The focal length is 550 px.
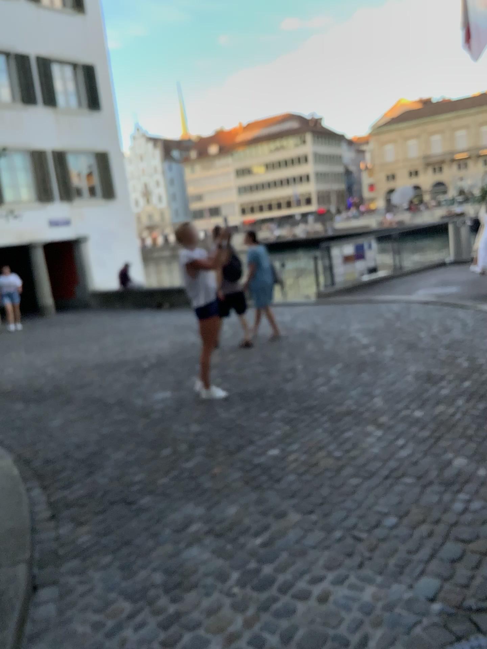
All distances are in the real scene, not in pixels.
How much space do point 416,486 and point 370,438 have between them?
0.79m

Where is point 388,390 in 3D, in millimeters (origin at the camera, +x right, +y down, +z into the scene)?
(1297, 650, 4891)

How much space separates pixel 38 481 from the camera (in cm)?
382

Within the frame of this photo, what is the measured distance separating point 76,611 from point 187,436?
2.07 m

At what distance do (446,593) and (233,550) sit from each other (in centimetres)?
97

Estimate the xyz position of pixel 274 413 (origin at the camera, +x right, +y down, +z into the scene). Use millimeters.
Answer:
(269, 815, 4672)

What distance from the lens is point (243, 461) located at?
370cm

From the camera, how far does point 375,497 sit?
2.99m

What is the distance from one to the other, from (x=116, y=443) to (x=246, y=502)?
1623 millimetres

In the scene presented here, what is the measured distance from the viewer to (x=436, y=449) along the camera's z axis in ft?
11.7

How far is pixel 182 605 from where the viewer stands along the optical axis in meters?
2.25

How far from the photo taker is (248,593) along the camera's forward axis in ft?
7.47

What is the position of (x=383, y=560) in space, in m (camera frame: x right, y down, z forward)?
(0.61, 1.06, 2.40)

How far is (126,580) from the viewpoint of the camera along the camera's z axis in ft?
8.18

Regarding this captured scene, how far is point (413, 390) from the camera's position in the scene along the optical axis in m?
4.81

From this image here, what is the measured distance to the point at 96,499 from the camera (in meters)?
3.41
